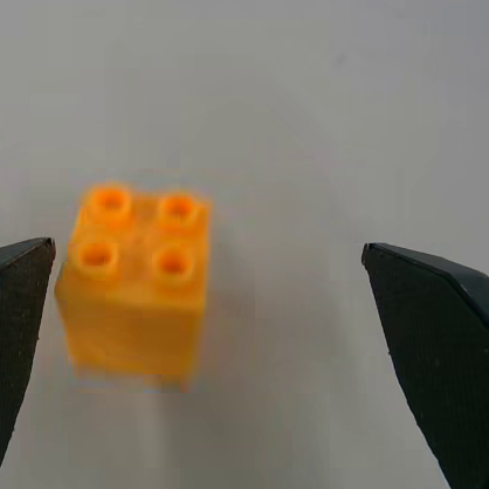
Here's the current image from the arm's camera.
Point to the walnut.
I don't see any walnut in this image.
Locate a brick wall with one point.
I can't spot any brick wall.
Locate the orange-yellow cube with one point.
(x=138, y=283)
